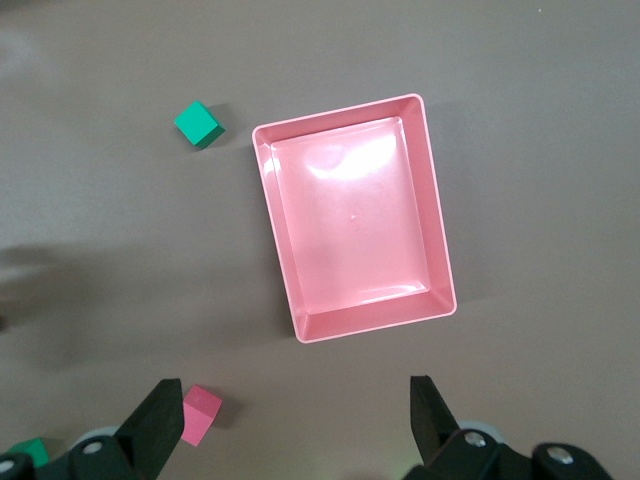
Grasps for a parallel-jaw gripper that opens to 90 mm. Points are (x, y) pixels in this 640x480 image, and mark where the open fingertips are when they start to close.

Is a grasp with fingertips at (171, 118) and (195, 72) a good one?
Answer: No

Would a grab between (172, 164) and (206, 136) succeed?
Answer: No

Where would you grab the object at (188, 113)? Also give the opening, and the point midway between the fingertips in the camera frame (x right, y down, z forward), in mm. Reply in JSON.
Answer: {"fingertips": [[185, 140], [219, 111]], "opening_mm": 71, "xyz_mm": [-189, -183, 611]}

